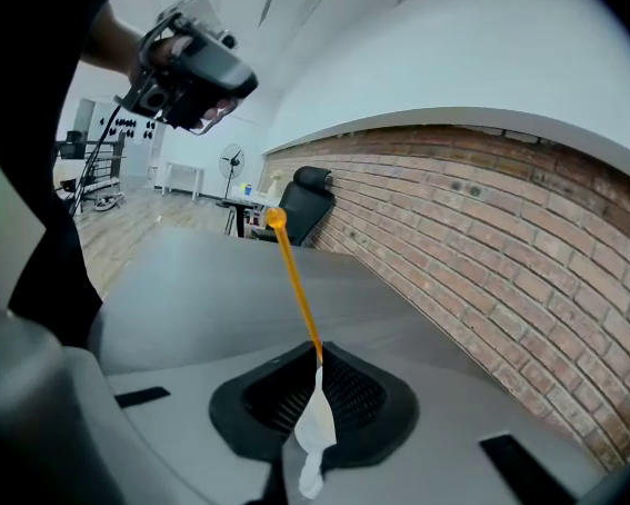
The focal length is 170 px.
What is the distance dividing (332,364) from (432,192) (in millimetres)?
680

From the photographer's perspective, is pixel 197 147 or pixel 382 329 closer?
pixel 382 329

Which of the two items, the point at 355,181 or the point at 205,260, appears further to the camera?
the point at 355,181

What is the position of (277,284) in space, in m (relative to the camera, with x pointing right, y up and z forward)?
(-0.093, -0.077, 0.401)

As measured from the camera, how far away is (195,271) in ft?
1.079

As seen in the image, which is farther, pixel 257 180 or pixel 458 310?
pixel 257 180

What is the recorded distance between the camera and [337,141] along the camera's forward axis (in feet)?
3.775

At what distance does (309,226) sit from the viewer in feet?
3.564

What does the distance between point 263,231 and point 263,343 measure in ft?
2.016

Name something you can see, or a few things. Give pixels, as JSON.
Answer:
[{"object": "white scrap", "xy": [315, 424]}, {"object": "thin orange stick", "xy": [293, 288]}, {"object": "brick wall", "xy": [502, 221]}]

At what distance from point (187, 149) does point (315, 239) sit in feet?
14.011

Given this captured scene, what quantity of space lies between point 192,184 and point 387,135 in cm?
452.1

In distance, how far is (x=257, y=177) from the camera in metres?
3.869

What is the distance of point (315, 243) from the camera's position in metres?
1.195

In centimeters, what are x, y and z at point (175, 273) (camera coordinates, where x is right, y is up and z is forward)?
(-29.8, -4.1, 30.0)

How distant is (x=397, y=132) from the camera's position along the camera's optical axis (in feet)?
2.248

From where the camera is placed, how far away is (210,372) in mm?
168

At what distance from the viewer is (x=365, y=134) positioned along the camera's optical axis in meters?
0.889
